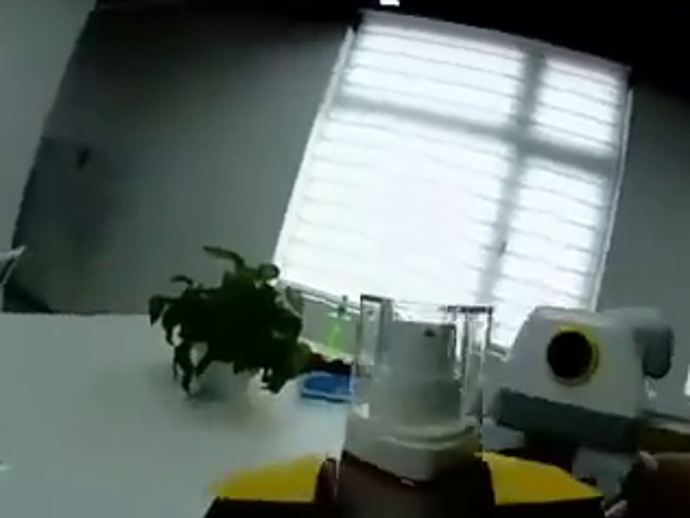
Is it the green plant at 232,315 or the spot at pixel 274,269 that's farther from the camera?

the spot at pixel 274,269

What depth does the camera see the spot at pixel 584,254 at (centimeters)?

225.0 cm

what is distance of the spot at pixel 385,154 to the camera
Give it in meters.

2.582 m

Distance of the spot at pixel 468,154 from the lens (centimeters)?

245.4 cm

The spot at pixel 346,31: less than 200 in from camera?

yes

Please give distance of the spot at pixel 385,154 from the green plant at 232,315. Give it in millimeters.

1831 mm

